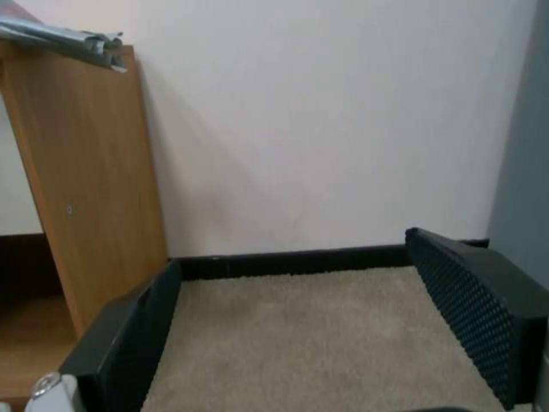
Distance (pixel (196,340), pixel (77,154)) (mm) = 363
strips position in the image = (63,36)
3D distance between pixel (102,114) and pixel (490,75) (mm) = 779
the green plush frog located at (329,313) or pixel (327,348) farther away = not in the image
